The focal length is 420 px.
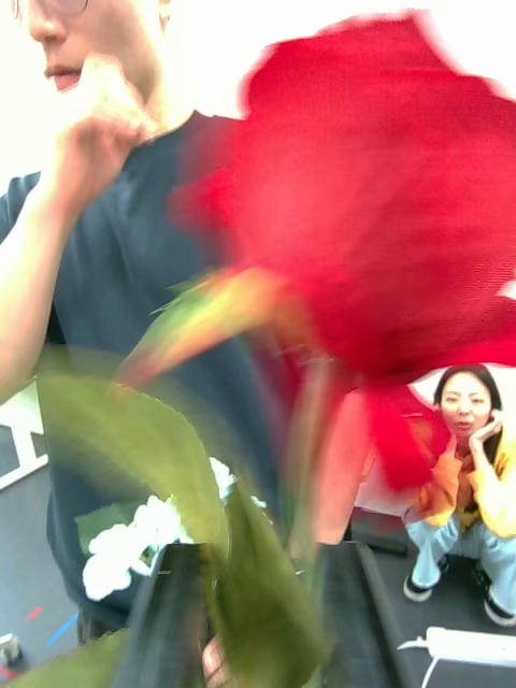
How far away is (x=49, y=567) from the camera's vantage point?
5.720ft

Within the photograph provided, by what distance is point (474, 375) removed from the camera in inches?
50.76

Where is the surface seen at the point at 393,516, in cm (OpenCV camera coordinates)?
(65.1, 78.8, 193.5)

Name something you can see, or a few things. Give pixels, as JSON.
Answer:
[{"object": "person", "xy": [118, 278]}]

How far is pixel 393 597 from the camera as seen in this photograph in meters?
1.512

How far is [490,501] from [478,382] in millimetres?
363

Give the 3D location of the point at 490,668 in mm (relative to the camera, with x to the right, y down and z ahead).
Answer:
(703, 954, 1237)

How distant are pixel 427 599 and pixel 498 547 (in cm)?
36.4

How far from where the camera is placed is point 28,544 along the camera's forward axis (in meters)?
1.881

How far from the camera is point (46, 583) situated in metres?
1.662

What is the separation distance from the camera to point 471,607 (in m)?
1.442

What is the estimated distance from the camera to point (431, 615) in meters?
1.426

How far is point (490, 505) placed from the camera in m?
1.267
